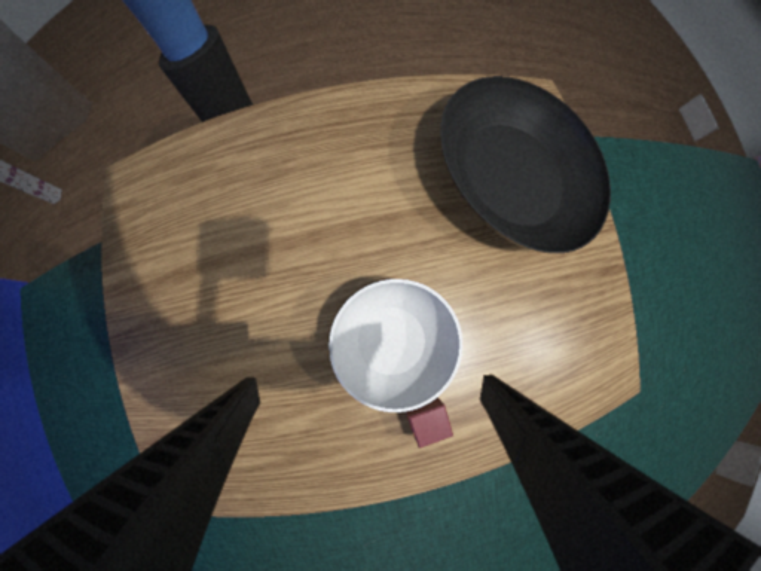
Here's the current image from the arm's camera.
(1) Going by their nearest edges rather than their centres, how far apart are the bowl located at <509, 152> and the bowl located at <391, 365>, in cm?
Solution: Approx. 6.6 cm
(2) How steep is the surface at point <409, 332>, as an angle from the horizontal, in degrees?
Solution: Approx. 0°
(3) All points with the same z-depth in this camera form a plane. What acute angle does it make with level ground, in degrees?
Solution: Approx. 6°
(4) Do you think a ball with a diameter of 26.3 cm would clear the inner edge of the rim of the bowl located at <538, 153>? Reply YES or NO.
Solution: NO
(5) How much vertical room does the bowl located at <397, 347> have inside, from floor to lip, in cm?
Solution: Approx. 4.1 cm
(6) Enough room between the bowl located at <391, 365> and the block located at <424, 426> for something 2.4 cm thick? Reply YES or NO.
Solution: NO
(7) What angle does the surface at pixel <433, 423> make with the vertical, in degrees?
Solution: Approx. 90°
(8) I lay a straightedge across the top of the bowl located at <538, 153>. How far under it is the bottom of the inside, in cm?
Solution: Approx. 4.1 cm
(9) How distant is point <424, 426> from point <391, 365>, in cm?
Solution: Approx. 5.7 cm
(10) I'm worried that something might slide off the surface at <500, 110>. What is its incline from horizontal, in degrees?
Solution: Approx. 42°
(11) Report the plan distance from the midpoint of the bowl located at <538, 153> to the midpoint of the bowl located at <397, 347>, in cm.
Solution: Approx. 20.4 cm
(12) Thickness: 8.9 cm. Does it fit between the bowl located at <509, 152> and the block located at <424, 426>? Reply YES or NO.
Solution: YES
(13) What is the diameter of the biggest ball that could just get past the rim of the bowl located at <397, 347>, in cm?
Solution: Approx. 9.0 cm
